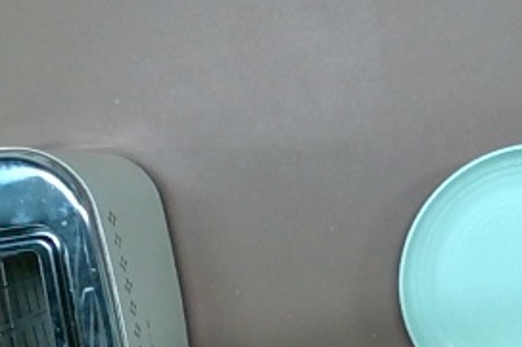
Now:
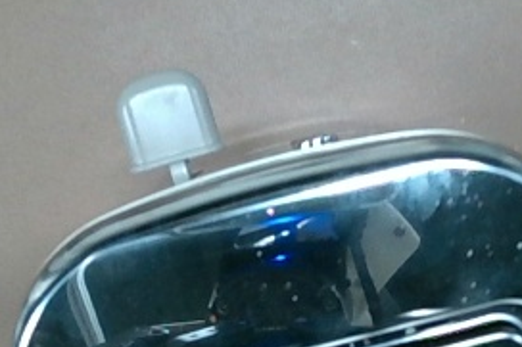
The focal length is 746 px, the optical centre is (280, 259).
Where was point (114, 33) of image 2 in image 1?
out of view
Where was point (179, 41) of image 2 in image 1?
[15, 90]
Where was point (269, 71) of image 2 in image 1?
[66, 114]
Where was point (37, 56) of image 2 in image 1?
out of view
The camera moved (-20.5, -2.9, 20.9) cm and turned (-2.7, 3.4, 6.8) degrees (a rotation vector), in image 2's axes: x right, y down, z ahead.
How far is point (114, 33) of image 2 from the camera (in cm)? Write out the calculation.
Same point in image 1: out of view, so can't triangulate
Estimated depth ≈ 33.5 cm
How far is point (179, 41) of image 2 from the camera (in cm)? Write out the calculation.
Same point in image 1: (15, 90)
Lens distortion: small
Corrected for the turn = (15, 90) rotated by (2.7, -3.4, -6.8) degrees = (-60, 85)
Parallax in x = -60 - 179 = -239 px
Pixels from centre = -60 - 280 = -340 px
Depth = (focal length * move right - pixels from centre * move ahead) / parallax = (746 * (-20.5) - (-340) * 20.9) / (-239) = (-15293 - (-7106)) / (-239) = -8187 / (-239) = 34.3 cm
